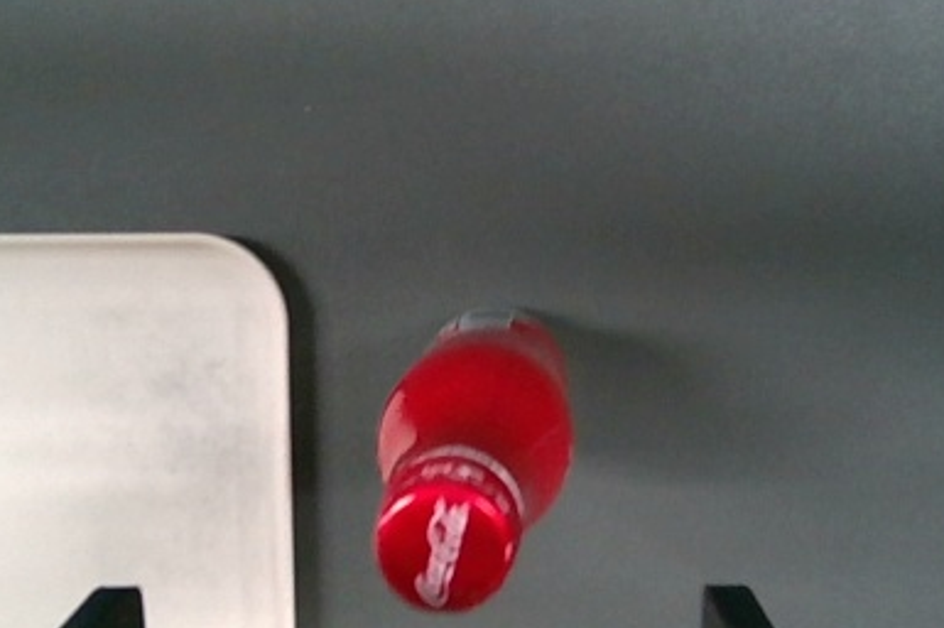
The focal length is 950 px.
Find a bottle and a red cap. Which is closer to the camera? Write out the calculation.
Bottle: at (474, 425), depth ≈ 20.6 cm
Red cap: at (447, 531), depth ≈ 17.2 cm
Compare the depths: 17.2 < 20.6
Closer to the camera: red cap
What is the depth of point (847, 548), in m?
0.345
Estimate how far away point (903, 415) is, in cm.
34.1
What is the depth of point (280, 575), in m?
0.354
